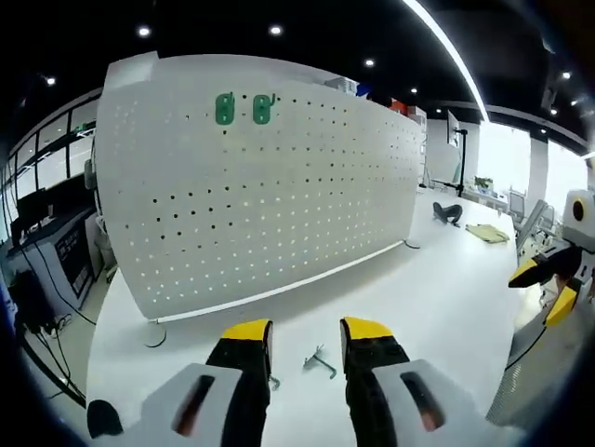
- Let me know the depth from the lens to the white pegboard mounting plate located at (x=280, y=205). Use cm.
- about 30.2 cm
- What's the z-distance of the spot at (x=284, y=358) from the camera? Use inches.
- about 8.9 in
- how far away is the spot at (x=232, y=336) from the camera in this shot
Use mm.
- about 87 mm
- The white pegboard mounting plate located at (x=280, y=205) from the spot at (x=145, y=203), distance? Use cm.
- about 20.1 cm
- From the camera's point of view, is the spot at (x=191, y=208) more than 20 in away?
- no
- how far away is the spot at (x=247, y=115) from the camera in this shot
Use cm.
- about 22.7 cm
